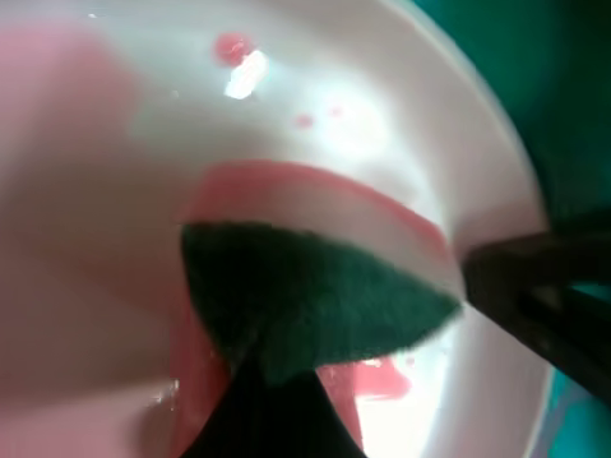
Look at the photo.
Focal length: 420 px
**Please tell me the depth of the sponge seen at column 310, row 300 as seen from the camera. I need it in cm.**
9.9cm

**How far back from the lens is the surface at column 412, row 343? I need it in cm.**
11.4cm

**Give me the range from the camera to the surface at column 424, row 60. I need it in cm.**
9.9cm

